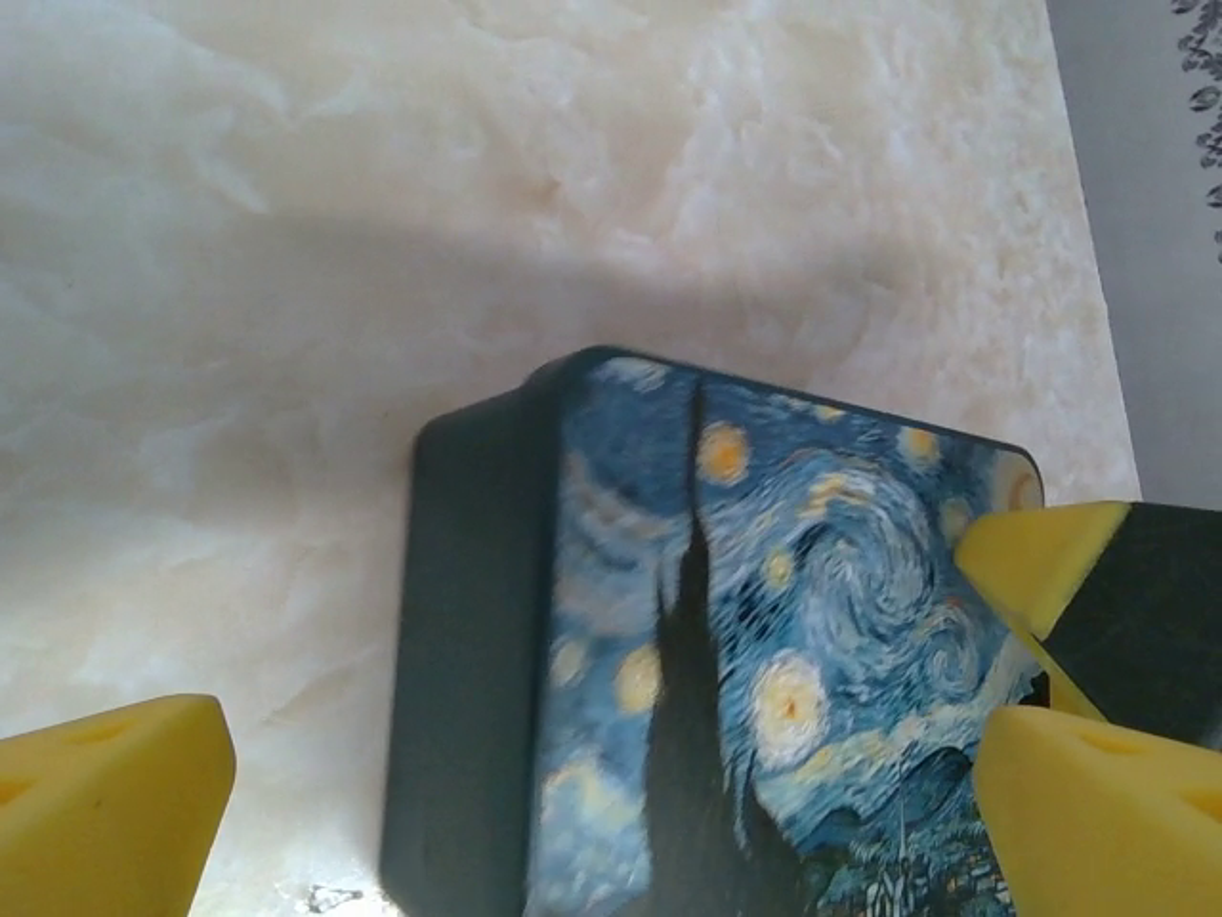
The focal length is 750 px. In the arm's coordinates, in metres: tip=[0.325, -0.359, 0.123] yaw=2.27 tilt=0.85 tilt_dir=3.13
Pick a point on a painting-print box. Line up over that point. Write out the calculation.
Painting-print box: pixel (707, 669)
Going straight down, the gripper lands at: (337, 661)
Gap right in the image ≈ 0.046 m
Gap up in the image ≈ 0.003 m
Image right, in the arm's axes = (cos(yaw), sin(yaw)) = (cos(2.27), sin(2.27)) = (-0.644, 0.765)
Image up, in the arm's axes = (-sin(yaw), cos(yaw)) = (-0.765, -0.644)
Move = gap right × image right + gap up × image up = 0.046 × (-0.644, 0.765) + 0.003 × (-0.765, -0.644) = (-0.032, 0.033) m
Goal = tip + move = (0.325, -0.359) + (-0.032, 0.033) = (0.293, -0.326) m
Distance to move = √((-0.032)² + 0.033²) = 0.046 m
Lined up before the move (within 0.02 m)? 0.046 ≥ 0.02, so no
